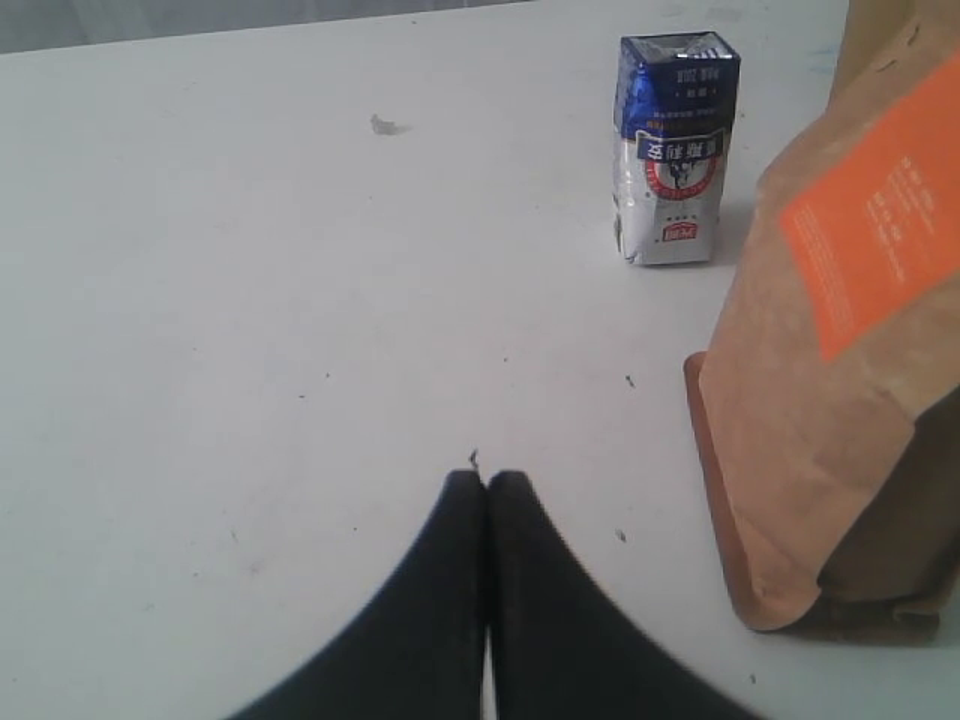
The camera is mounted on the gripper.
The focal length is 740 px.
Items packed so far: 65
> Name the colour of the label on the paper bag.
Orange
> How far left or right of the fingertips is the blue-white carton located at <675, 150> in m? No need to be exact. Positive means left.
-0.08
> how much do we shift the wrist sideways to center the fingers on the brown pouch located at <855, 345>
I need it in m. No need to be exact. Count left as positive.
-0.09
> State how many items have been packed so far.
65 items
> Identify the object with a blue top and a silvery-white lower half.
It is a small drink carton with Chinese writing on it.
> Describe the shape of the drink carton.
A rectangular box
